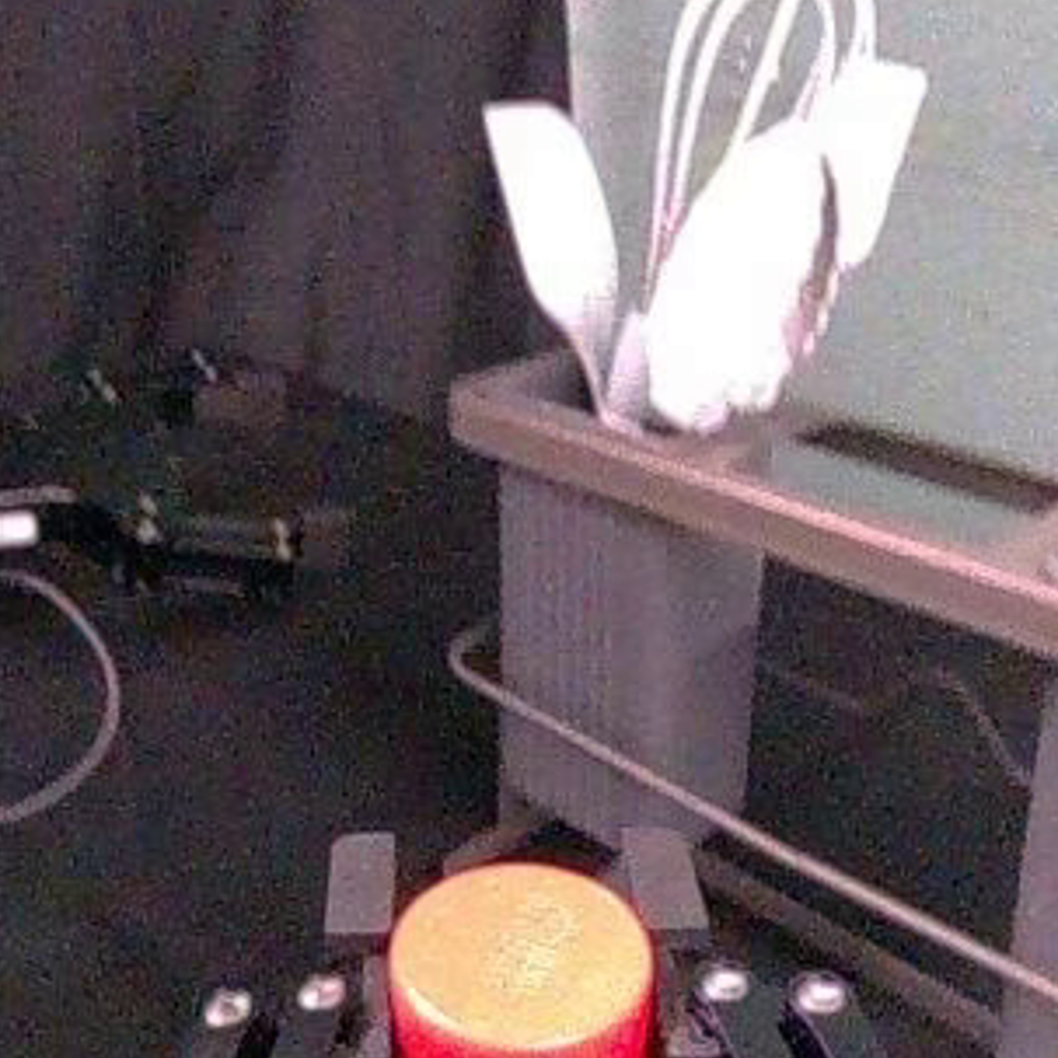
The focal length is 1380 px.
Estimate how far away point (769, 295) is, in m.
0.298
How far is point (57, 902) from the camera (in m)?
0.417
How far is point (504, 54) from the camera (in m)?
0.962
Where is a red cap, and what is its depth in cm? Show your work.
Position in the image: (522, 965)
Edges: (393, 1015), (652, 1010)
Span in pixels = sqrt((652 - 393)^2 + (1015 - 1010)^2) = 259 px
True span ≈ 2.5 cm
Distance from the camera = focal length * true span / span in pixels = 1380 * 2.5 / 259 = 13.3 cm
